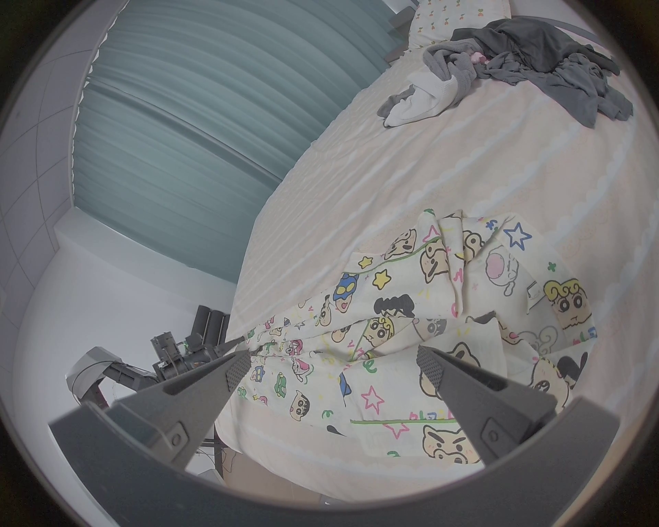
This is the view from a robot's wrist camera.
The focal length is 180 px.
I need to know which of the spot at (421, 302) and the spot at (296, 167) is farther from the camera.
a. the spot at (421, 302)
b. the spot at (296, 167)
-> b
Please verify whether the lens is less than 30 cm from the spot at (282, 297).
a. Yes
b. No
-> b
Work out how far the spot at (257, 420) is from the camera's viewpoint.
a. 30 cm
b. 20 cm
-> a
Check the photo: how much farther is the spot at (274, 243) than the spot at (318, 237)?
a. 17 cm
b. 26 cm
c. 41 cm
d. 11 cm
-> b
What is the depth value of the spot at (321, 275)?
a. 64 cm
b. 35 cm
-> b
I'm wondering how far the spot at (321, 275) is from the spot at (257, 420).
a. 16 cm
b. 36 cm
c. 10 cm
d. 24 cm
-> b
